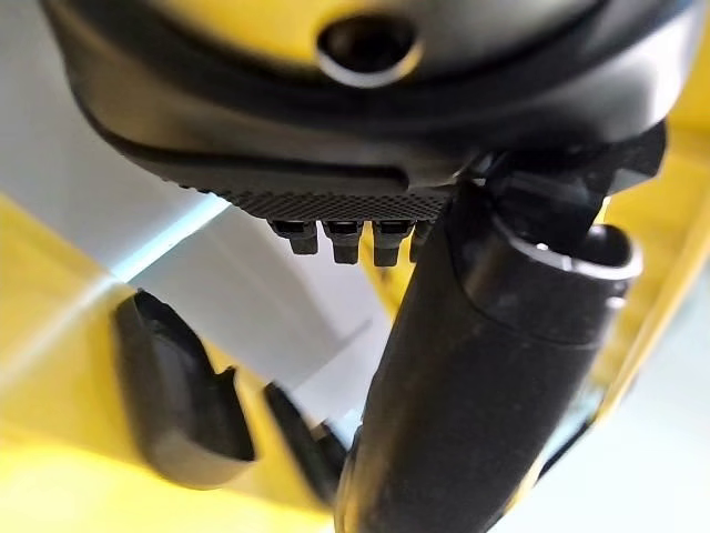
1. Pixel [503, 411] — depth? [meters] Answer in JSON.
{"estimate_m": 0.065}
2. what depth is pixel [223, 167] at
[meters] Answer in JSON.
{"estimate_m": 0.063}
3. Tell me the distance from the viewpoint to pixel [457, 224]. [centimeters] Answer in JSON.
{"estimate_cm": 6.2}
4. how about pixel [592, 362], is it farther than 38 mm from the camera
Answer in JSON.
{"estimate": true}
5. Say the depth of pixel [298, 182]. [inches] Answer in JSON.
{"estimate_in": 2.6}
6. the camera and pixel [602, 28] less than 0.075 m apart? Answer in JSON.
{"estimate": true}
